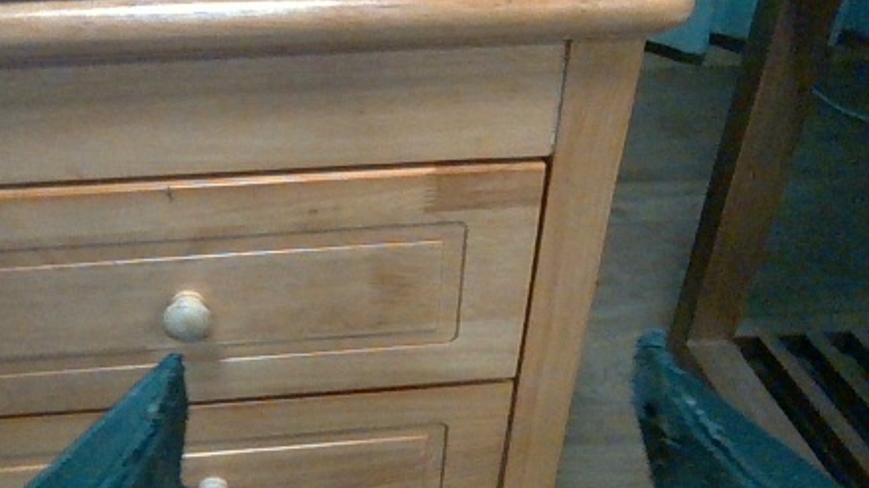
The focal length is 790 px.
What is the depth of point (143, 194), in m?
0.39
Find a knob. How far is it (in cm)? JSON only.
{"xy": [186, 317], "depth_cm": 42.0}
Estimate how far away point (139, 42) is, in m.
0.34
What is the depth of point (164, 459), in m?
0.09
